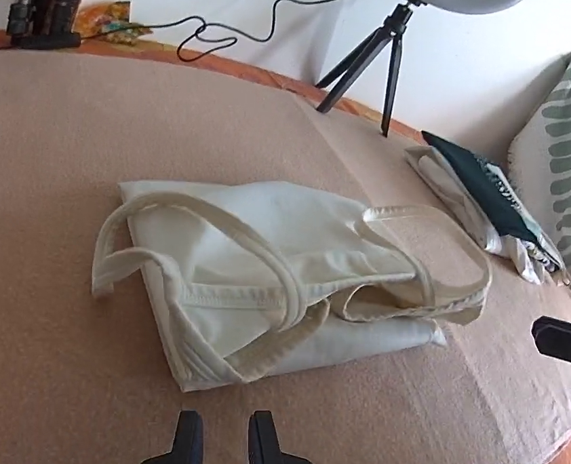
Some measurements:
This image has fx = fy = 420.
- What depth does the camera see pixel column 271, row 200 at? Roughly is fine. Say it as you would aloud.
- Twenty-seven centimetres
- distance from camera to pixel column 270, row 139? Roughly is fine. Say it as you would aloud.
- Forty-one centimetres
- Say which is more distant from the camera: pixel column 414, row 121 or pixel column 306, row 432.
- Pixel column 414, row 121
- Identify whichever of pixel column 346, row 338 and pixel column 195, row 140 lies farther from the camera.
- Pixel column 195, row 140
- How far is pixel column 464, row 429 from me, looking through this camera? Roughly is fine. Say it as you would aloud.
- Twenty-five centimetres
